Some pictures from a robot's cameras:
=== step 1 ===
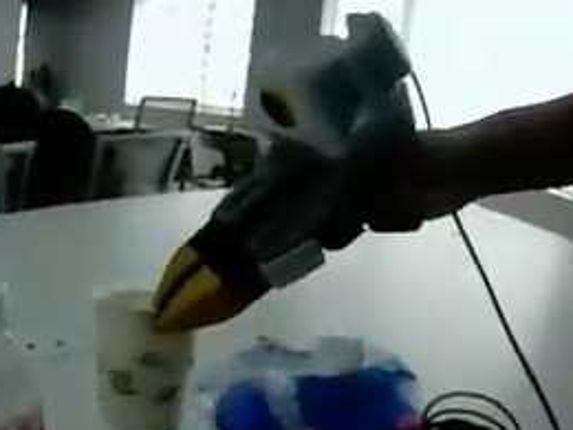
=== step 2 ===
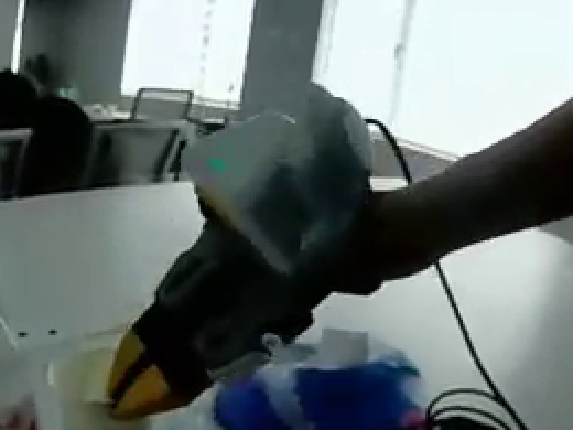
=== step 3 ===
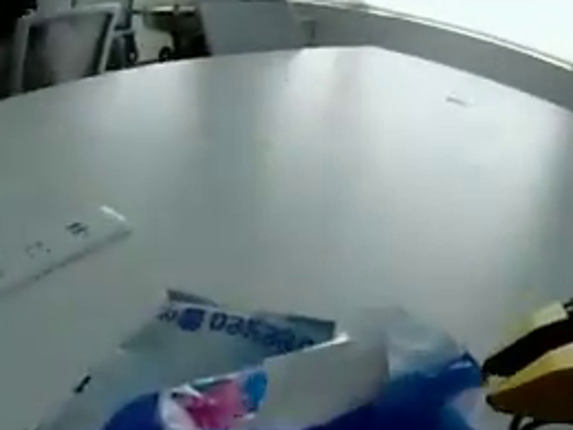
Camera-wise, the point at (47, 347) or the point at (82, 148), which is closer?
The point at (47, 347).

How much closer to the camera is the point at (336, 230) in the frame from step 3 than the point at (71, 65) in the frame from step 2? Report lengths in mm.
4431 mm.

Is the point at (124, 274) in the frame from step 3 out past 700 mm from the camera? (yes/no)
No.

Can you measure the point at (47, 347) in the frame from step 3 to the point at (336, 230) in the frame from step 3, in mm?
~228 mm.

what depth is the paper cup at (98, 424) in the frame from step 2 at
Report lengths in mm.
~250 mm.

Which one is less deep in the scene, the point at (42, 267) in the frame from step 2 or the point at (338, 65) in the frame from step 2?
The point at (42, 267) in the frame from step 2.

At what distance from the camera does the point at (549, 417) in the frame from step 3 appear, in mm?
~151 mm.

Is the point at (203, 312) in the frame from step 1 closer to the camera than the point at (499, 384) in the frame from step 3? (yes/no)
No.

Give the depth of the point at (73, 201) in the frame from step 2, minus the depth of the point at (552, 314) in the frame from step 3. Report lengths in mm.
709 mm.

